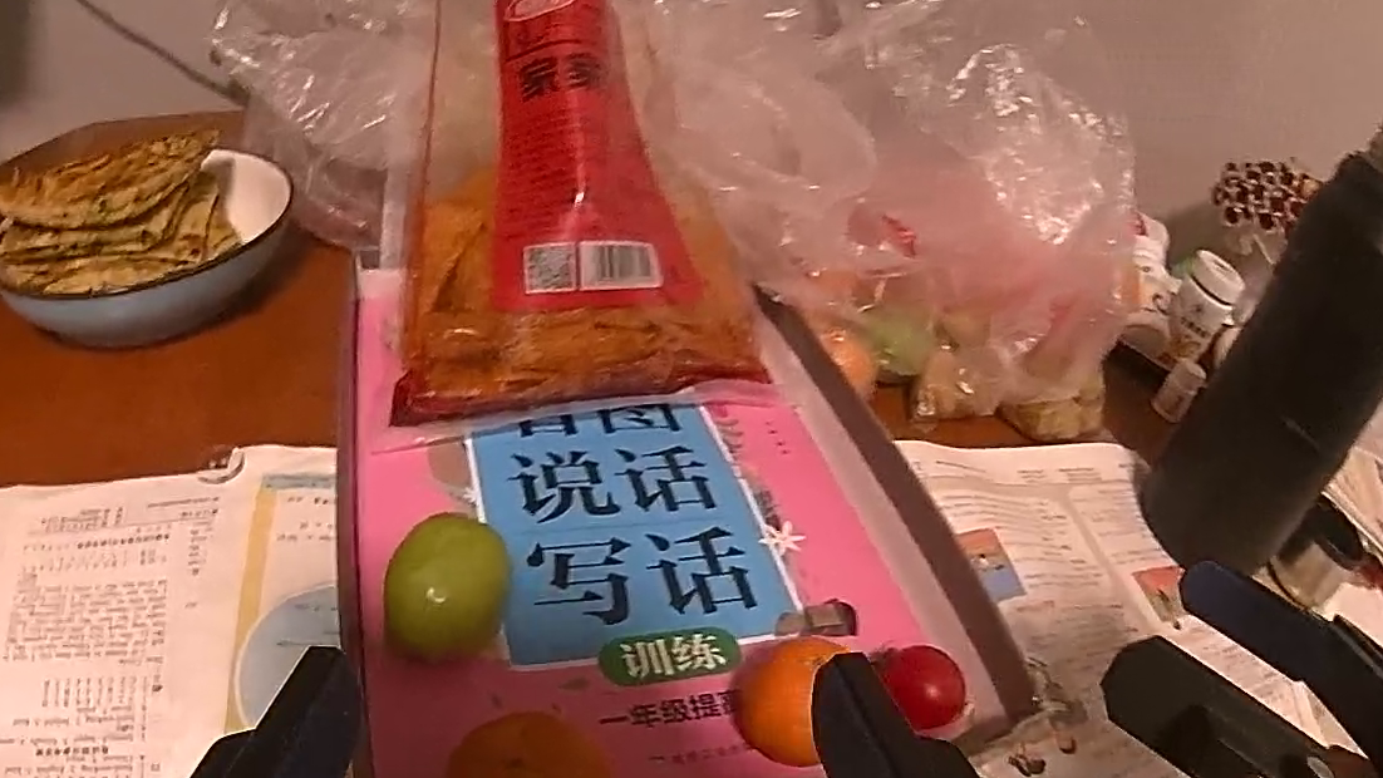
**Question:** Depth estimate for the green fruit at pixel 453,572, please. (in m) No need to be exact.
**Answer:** Approximately 0.23 m.

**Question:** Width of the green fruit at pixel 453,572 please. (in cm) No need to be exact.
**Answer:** Best guess: 4 cm.

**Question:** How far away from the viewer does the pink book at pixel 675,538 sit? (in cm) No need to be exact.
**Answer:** I'd say 30 cm.

